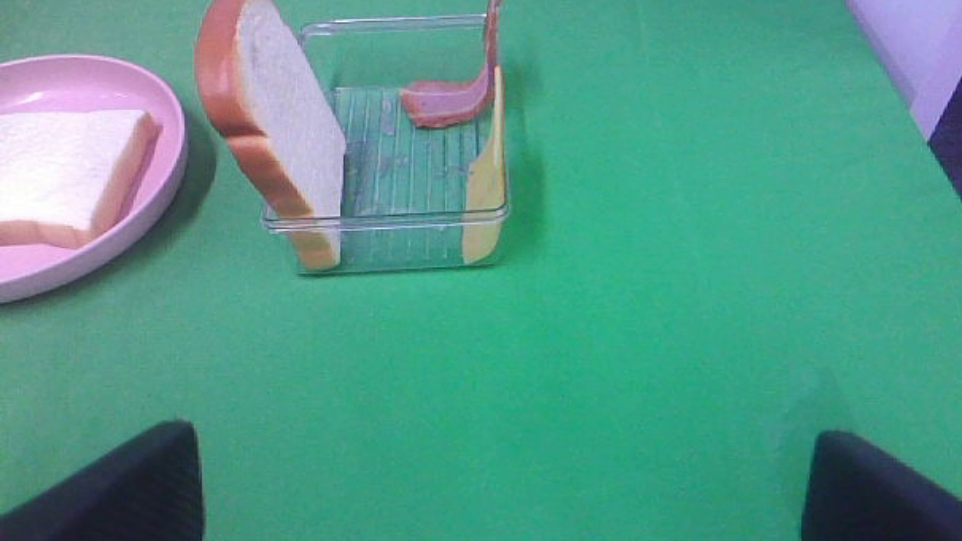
Q: When the upright bread slice seen at (x=279, y=105) is moved to the cheese square seen at (x=481, y=180), does it go right or left in the photo?
A: right
Q: Would the fingertips go beyond being level with the cheese square seen at (x=481, y=180) if the gripper moved 24 cm the way it points? True or false?
A: false
Q: Hey, if I nudge the gripper 20 cm forward, are the fingertips going to end up short of the upright bread slice seen at (x=279, y=105)? True or false?
A: true
